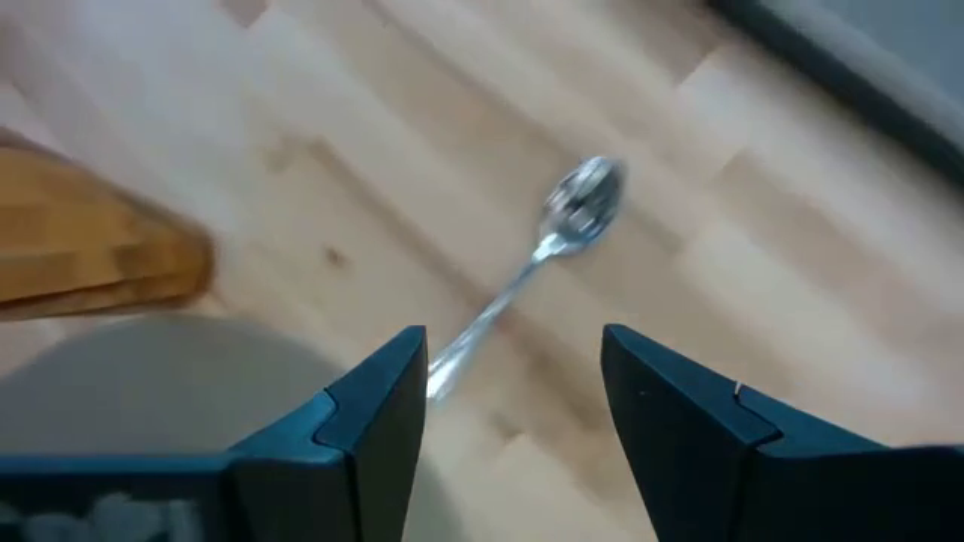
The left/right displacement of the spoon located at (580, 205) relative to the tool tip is 1.9 inches right.
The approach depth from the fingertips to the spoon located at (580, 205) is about 7.2 inches.
